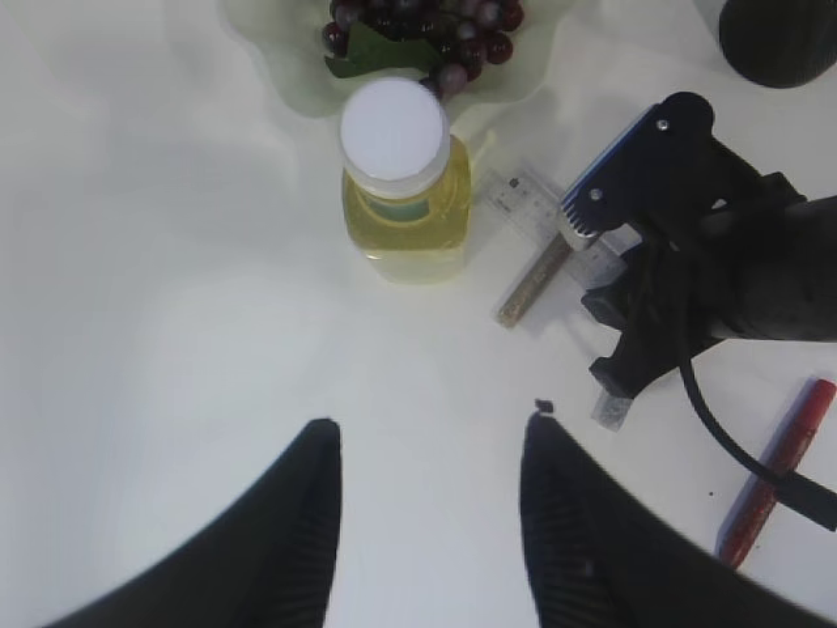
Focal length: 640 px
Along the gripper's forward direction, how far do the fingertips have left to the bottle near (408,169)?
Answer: 12.6 cm
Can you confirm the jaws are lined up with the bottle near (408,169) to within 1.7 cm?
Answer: no
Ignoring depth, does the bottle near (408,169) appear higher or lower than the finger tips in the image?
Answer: higher
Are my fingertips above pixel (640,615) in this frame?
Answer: yes
